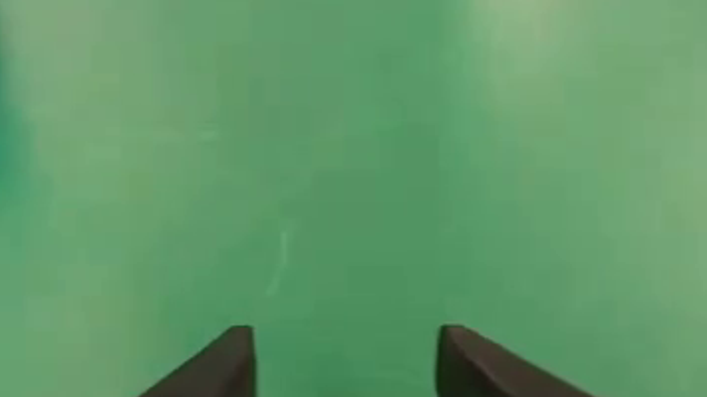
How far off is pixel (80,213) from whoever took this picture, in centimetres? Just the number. 17.4
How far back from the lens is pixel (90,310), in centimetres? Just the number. 15.6
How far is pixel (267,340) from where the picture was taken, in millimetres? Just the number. 153
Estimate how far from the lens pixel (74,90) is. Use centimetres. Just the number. 20.3
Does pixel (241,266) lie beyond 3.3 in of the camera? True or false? true
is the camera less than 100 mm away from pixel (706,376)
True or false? false
